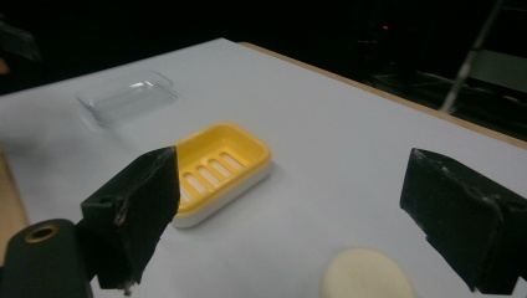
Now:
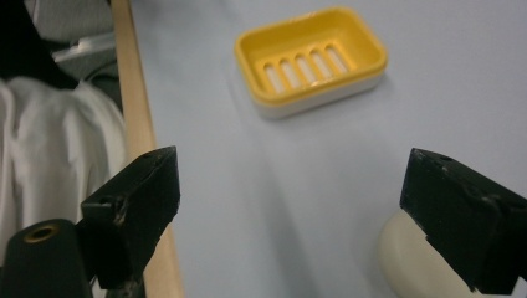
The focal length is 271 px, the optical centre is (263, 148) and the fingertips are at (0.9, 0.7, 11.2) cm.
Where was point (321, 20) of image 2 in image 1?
[209, 135]
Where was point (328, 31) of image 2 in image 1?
[218, 142]
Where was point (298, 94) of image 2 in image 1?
[208, 197]
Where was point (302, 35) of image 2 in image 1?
[197, 150]
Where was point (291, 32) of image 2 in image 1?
[187, 150]
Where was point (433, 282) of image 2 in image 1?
out of view
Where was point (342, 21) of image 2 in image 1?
[226, 132]
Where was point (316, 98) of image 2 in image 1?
[224, 197]
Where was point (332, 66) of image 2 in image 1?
[230, 166]
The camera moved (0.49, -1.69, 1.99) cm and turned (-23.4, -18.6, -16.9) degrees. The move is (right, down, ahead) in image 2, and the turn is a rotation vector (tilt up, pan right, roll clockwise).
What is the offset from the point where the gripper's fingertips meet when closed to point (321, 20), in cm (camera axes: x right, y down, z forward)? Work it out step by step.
Match in image 1: (209, 135)
Lens distortion: small
Corrected for the turn = (209, 135) rotated by (23.4, 18.6, 16.9) degrees = (322, 13)
Parallax in y = 13 - 20 = -7 px, too small to triangulate
Estimated depth ≈ 27.8 cm
Right of the camera ≈ 6.0 cm
Down from the camera ≈ -13.3 cm
Offset = (right, down, depth) - fingertips = (6.0, -13.3, 27.8) - (0.9, 0.7, 11.2) = (5.1, -14.0, 16.6) cm
Between the fingers? no
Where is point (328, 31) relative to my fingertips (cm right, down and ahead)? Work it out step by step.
Match in image 1: (218, 142)
Lens distortion: small
Corrected for the turn = (218, 142) rotated by (23.4, 18.6, 16.9) degrees = (329, 23)
Parallax in y = 23 - 31 = -8 px, too small to triangulate
Estimated depth ≈ 28.6 cm
Right of the camera = (x - centre x) × depth / focal length = (328 - 263) × 28.6 / 271 = 6.9 cm
Down from the camera = (y - centre y) × depth / focal length = (31 - 148) × 28.6 / 271 = -12.3 cm
Offset = (right, down, depth) - fingertips = (6.9, -12.3, 28.6) - (0.9, 0.7, 11.2) = (6.0, -13.0, 17.4) cm
Between the fingers? no
